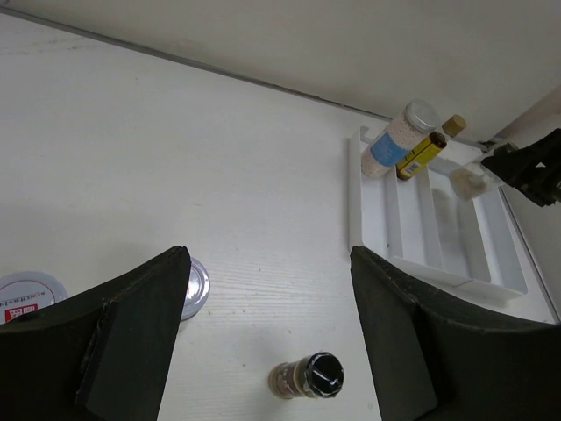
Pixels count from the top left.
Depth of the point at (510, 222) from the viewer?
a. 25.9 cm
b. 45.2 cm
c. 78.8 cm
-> c. 78.8 cm
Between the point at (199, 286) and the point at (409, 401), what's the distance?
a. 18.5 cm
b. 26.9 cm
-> b. 26.9 cm
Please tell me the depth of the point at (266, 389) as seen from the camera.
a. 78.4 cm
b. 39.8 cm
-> b. 39.8 cm
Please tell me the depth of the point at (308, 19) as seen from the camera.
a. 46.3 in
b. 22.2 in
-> b. 22.2 in
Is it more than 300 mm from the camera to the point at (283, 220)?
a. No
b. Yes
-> b. Yes
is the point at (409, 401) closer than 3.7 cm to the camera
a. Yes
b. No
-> b. No
